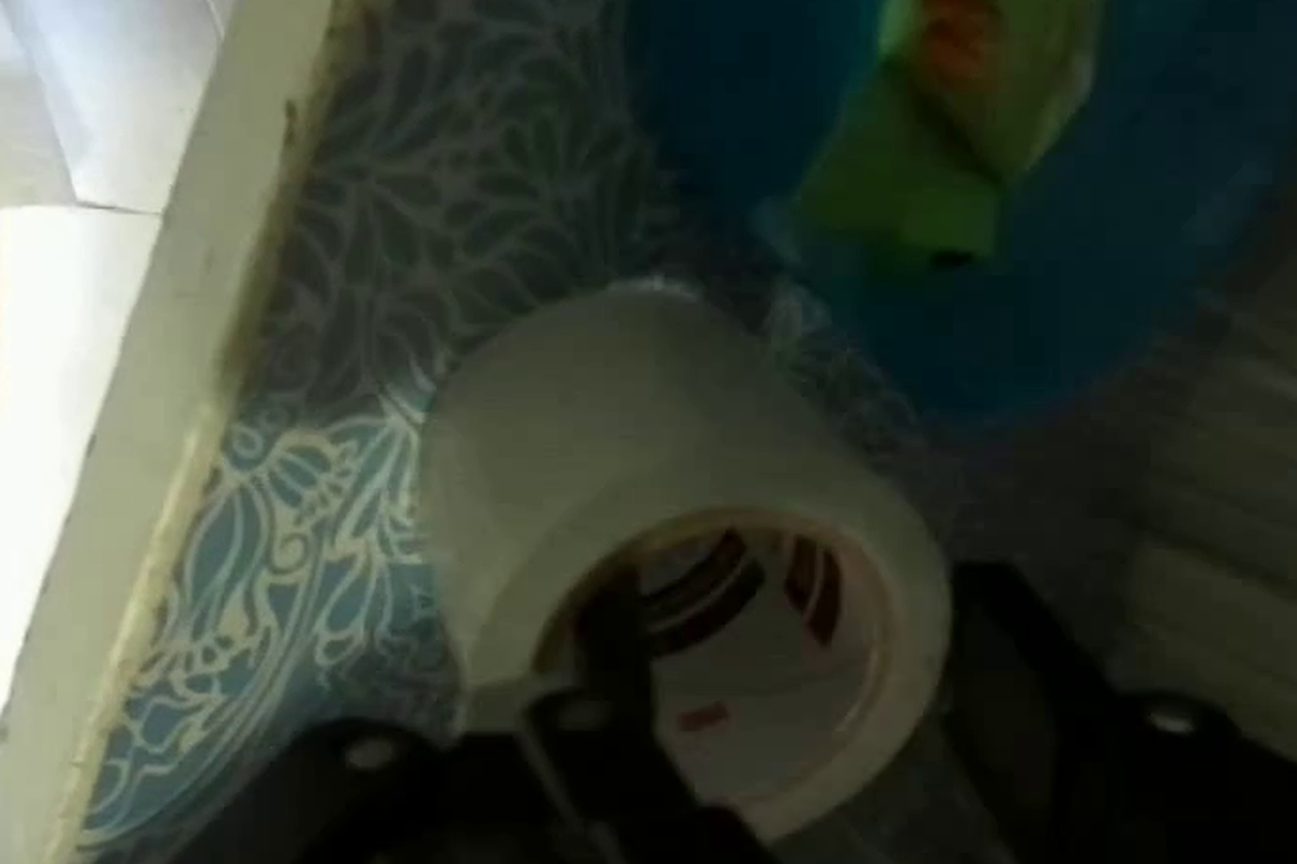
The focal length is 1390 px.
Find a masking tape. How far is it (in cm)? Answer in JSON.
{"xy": [563, 411], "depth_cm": 17.2}
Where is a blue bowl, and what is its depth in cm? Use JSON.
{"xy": [737, 69], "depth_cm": 16.2}
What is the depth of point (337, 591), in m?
0.195
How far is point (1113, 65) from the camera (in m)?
0.186
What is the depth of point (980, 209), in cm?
16.1
